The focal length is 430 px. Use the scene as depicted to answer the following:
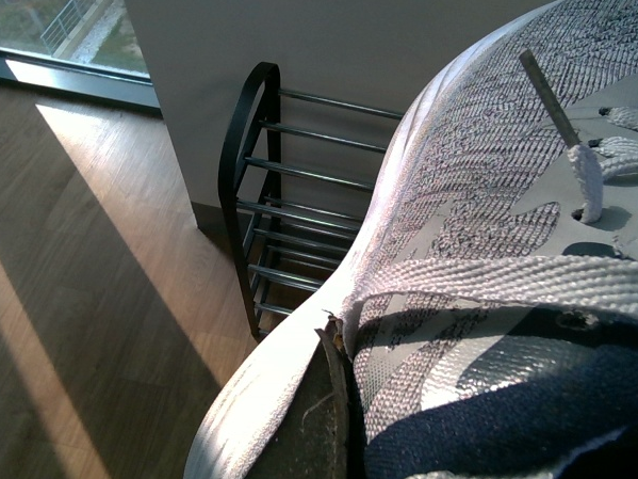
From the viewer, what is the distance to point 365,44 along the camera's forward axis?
17.23 inches

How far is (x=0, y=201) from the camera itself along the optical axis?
0.93 m

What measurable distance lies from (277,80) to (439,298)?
0.45 m

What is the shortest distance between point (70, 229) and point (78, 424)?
404mm

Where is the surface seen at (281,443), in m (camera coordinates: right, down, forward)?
(-0.006, 0.030, 0.062)

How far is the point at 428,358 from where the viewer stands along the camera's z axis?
0.07 metres

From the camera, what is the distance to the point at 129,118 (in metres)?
1.07

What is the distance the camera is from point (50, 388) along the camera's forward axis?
75.4 centimetres

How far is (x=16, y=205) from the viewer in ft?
3.03

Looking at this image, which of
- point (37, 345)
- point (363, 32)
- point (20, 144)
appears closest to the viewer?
point (363, 32)

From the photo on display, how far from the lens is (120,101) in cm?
101.7

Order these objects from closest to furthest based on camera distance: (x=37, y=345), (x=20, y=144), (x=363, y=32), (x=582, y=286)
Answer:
(x=582, y=286), (x=363, y=32), (x=37, y=345), (x=20, y=144)

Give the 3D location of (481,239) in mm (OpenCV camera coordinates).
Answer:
(31, 0, 81)

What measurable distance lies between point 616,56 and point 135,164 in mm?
1034

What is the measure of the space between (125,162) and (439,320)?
1.06 meters

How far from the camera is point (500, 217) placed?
0.271 feet

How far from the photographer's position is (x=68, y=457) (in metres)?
0.70

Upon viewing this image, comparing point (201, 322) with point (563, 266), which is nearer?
point (563, 266)

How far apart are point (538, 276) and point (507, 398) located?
0.062 ft

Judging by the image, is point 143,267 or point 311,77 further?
point 143,267

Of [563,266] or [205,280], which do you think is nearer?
[563,266]

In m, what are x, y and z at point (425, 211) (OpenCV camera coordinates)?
(0.024, -0.006, 0.097)

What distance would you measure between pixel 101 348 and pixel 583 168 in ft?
2.88
